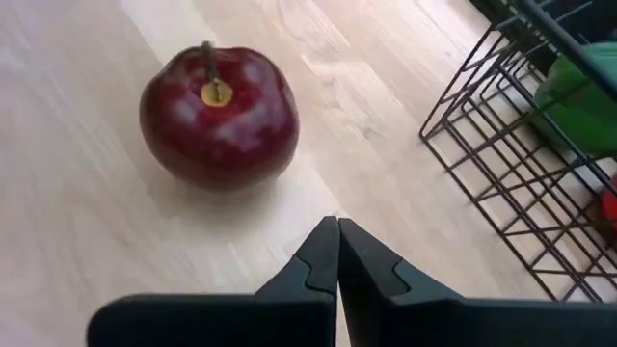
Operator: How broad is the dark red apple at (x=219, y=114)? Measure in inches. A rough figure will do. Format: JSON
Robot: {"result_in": 3}
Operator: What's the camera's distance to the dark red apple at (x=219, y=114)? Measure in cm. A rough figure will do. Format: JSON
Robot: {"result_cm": 13}
